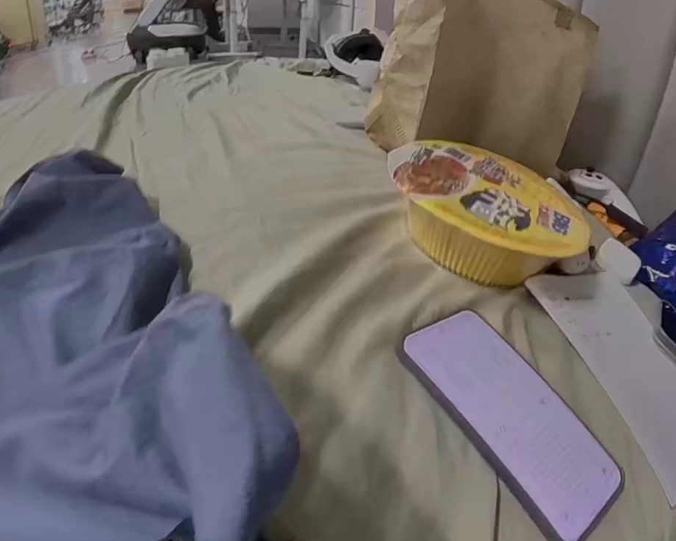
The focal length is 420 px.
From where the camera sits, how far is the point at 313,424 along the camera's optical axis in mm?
197

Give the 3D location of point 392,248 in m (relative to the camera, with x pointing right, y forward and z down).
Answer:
(0.044, 0.339, -0.018)

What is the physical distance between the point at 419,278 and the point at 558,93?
1.123 feet

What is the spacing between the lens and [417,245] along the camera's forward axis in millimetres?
348

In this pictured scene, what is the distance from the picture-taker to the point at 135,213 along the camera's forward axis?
32.2 centimetres

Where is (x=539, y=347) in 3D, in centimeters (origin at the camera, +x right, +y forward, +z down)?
(14.4, 27.6, 4.7)

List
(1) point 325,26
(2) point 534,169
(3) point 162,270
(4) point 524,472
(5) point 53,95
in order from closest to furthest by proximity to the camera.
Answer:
(4) point 524,472 → (3) point 162,270 → (2) point 534,169 → (5) point 53,95 → (1) point 325,26

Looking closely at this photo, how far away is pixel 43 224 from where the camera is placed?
0.292 meters

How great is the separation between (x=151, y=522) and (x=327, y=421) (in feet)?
0.326

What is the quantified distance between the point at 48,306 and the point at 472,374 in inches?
10.64

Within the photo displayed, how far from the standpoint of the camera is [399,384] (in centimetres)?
22.9

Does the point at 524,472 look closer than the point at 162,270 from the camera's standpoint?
Yes

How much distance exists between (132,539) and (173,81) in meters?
0.814

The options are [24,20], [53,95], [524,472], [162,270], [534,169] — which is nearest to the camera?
[524,472]

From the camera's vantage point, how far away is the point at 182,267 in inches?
11.00

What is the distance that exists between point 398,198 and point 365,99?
0.362 m

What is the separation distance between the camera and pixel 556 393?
9.51 inches

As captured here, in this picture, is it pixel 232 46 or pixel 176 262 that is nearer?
pixel 176 262

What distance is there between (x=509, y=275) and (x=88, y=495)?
315mm

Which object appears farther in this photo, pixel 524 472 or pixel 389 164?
pixel 389 164

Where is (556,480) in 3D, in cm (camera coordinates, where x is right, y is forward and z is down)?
(12.4, 19.1, 10.2)

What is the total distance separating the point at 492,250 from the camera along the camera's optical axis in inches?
12.10

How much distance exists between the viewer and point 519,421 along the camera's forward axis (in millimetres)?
219
